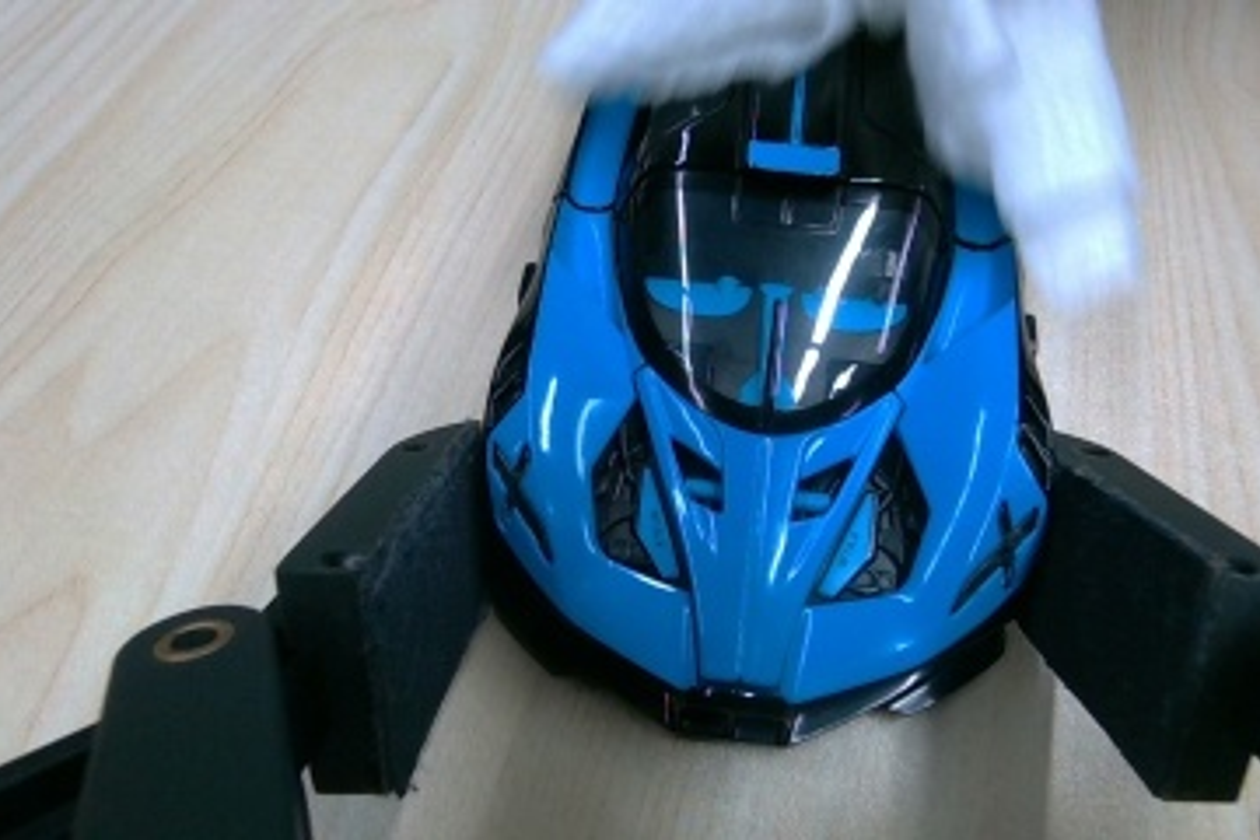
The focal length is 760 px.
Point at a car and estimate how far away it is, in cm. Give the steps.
Pixel: (771, 425)
Edge pixels: (673, 104), (829, 726)
Span in pixels = √((829 − 673)² + (726 − 104)²) = 641 px
True span ≈ 7.2 cm
Distance = focal length × true span / span in pixels = 760 × 7.2 / 641 = 8.5 cm
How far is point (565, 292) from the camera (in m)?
0.09
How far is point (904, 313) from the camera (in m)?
0.08
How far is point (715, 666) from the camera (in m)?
0.07
